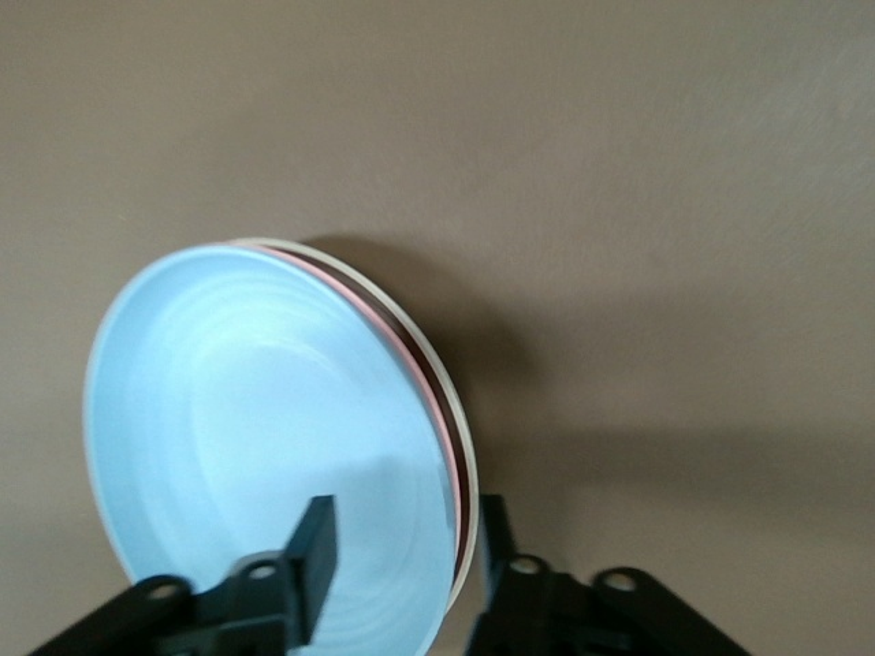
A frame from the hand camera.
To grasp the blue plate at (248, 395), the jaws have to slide left.
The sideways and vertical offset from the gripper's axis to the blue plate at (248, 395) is 72 mm left and 24 mm up.
